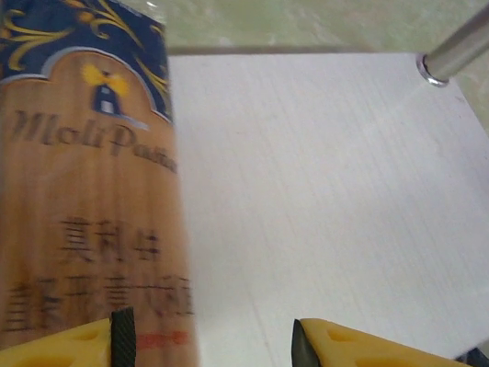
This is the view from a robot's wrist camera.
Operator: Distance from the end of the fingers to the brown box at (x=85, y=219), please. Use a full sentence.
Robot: Distance from the claw tips to the brown box is estimated at 5.7 centimeters.
